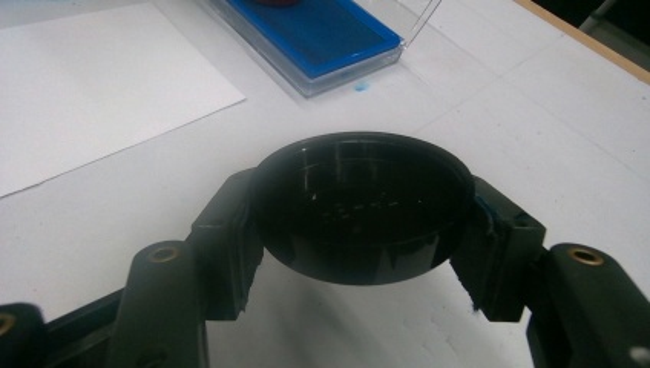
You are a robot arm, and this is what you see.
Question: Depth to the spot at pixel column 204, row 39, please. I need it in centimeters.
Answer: 20.7cm

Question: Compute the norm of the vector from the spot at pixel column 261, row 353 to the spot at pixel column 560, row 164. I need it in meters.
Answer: 0.213m

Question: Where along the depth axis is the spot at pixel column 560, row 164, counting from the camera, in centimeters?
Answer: 21.4cm

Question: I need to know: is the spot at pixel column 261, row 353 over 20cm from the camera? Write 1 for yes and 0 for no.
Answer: 0

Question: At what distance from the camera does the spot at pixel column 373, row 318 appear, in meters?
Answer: 0.131m

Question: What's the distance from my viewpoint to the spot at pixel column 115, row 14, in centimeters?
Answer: 20.1cm

